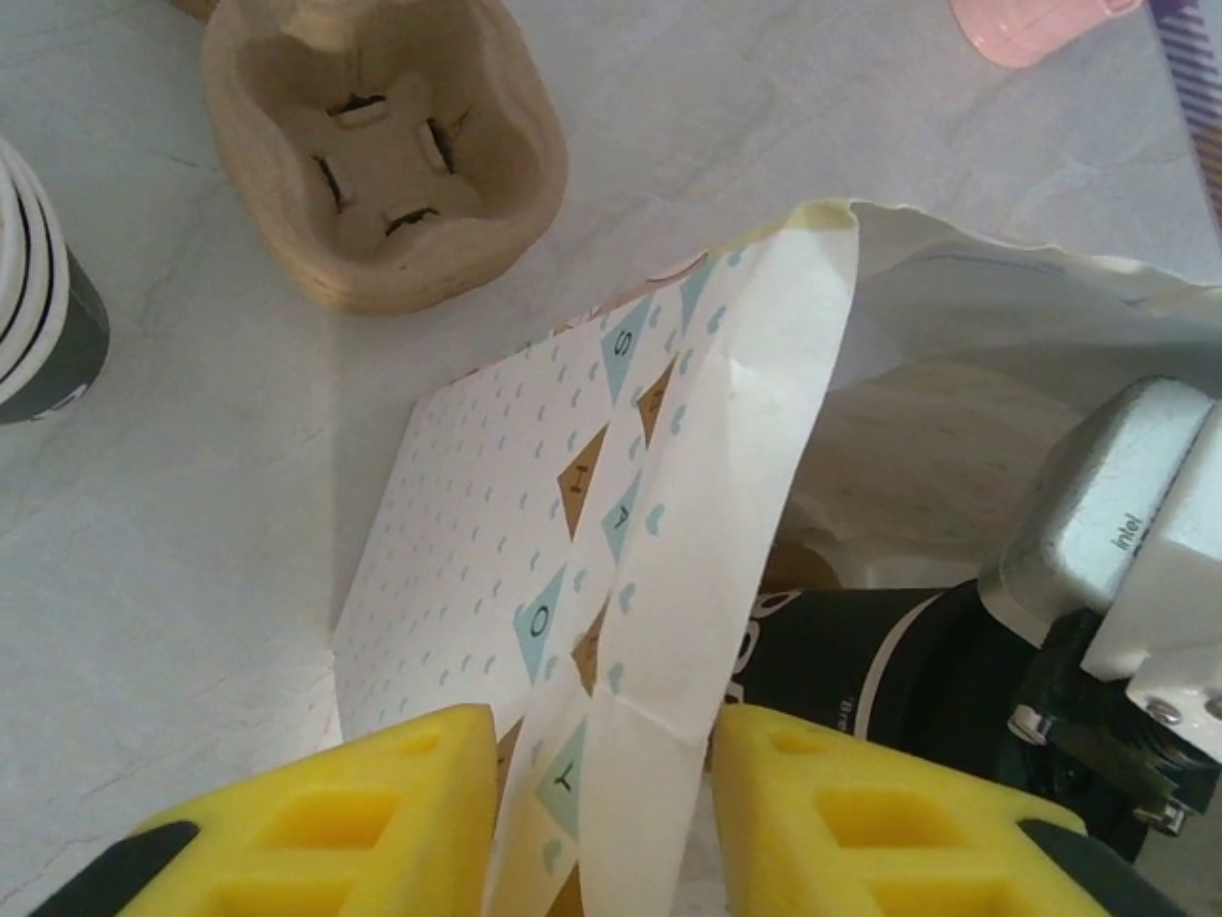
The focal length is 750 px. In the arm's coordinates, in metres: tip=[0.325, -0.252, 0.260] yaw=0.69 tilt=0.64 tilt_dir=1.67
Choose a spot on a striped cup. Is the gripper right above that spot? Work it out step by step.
Striped cup: pixel (35, 287)
Where the gripper would land: (606, 744)
Offset right in the image ≈ -0.092 m
Offset up in the image ≈ 0.080 m
Image right, in the arm's axes = (cos(yaw), sin(yaw)) = (cos(0.69), sin(0.69)) = (0.771, 0.637)
Image up, in the arm's axes = (-sin(yaw), cos(yaw)) = (-0.637, 0.771)
Move = offset right · image right + offset up · image up = -0.092 · (0.771, 0.637) + 0.080 · (-0.637, 0.771) = (-0.122, 0.003) m
New position = tip + move = (0.325, -0.252) + (-0.122, 0.003) = (0.203, -0.249) m
Distance to move = √((-0.122)² + 0.003²) = 0.122 m
Lined up (within 0.02 m)? 0.122 ≥ 0.02, so no
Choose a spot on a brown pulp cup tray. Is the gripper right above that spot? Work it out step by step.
Brown pulp cup tray: pixel (382, 144)
Where the gripper would land: (606, 744)
Offset right in the image ≈ -0.009 m
Offset up in the image ≈ 0.165 m
Image right, in the arm's axes = (cos(yaw), sin(yaw)) = (cos(0.69), sin(0.69)) = (0.771, 0.637)
Image up, in the arm's axes = (-sin(yaw), cos(yaw)) = (-0.637, 0.771)
Move = offset right · image right + offset up · image up = -0.009 · (0.771, 0.637) + 0.165 · (-0.637, 0.771) = (-0.112, 0.121) m
New position = tip + move = (0.325, -0.252) + (-0.112, 0.121) = (0.213, -0.131) m
Distance to move = √((-0.112)² + 0.121²) = 0.165 m
Lined up (within 0.02 m)? 0.165 ≥ 0.02, so no
